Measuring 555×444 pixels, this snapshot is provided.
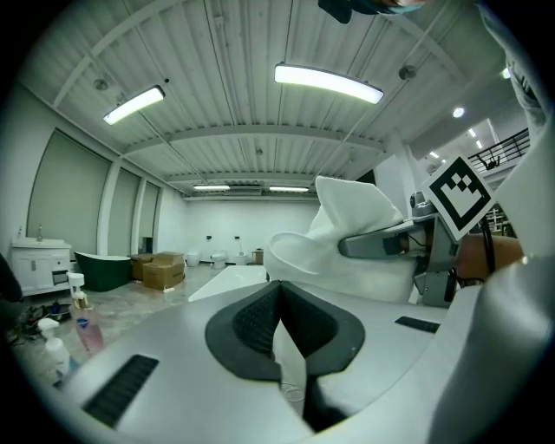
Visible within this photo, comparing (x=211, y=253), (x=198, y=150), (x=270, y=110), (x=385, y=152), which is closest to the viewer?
(x=270, y=110)

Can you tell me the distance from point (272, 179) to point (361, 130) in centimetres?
239.4

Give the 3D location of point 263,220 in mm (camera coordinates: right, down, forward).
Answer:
(-562, 102, 4891)

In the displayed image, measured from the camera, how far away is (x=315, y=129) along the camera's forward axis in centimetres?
193.4

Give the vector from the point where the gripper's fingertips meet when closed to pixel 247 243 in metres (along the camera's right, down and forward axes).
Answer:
(-1.136, 0.881, 4.618)

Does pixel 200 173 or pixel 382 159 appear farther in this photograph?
pixel 200 173

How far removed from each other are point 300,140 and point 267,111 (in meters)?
0.895

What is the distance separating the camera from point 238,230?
4765 mm

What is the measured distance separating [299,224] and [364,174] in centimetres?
279.4

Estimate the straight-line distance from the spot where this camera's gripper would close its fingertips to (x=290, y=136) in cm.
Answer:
231.6

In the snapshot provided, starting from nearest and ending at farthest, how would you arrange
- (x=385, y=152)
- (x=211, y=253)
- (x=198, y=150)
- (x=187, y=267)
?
(x=385, y=152) → (x=198, y=150) → (x=187, y=267) → (x=211, y=253)

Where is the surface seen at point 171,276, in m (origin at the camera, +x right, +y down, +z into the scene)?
(-2.152, 1.176, 2.090)

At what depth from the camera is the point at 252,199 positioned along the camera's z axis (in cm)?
466.6

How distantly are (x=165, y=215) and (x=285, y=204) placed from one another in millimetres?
4257

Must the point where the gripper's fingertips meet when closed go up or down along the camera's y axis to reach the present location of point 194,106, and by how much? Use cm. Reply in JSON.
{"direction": "up", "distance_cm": 164.6}

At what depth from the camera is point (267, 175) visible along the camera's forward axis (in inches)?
139.26

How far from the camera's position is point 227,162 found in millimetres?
2996

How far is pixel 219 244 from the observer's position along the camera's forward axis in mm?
4630

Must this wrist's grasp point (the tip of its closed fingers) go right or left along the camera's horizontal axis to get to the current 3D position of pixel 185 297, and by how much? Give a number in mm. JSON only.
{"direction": "left", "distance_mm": 1638}

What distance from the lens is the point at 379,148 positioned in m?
2.022

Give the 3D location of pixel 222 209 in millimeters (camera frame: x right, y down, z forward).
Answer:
(-2140, -329, 4819)

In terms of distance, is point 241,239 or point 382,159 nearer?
point 382,159

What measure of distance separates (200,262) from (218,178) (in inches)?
127.64

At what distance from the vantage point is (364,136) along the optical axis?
1.980 meters

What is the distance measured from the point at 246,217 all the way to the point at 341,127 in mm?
4044

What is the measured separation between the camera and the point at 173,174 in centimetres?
329.1

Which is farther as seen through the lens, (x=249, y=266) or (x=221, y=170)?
(x=221, y=170)
